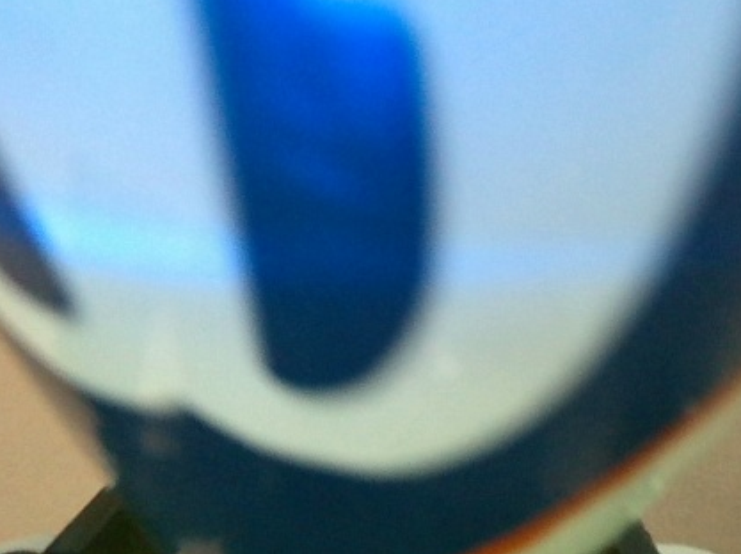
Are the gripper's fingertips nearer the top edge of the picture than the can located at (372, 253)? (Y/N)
N

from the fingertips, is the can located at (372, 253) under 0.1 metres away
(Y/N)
Y

